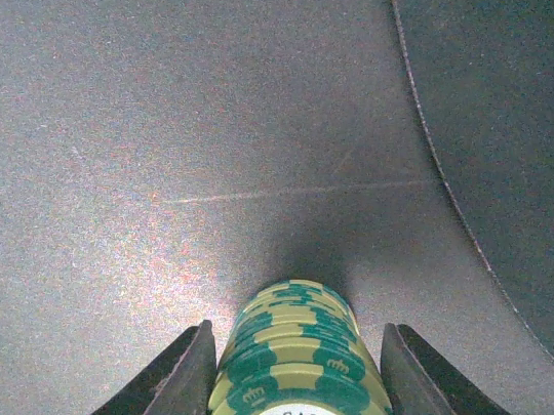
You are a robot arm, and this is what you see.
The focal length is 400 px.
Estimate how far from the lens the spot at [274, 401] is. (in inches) Around 3.0 in.
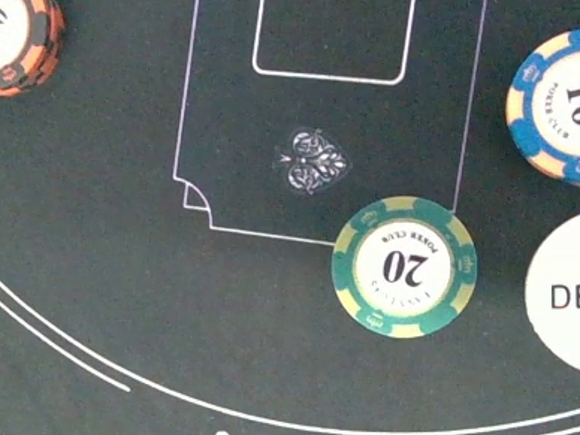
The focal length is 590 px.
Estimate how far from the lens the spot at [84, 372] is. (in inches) Around 7.4 in.
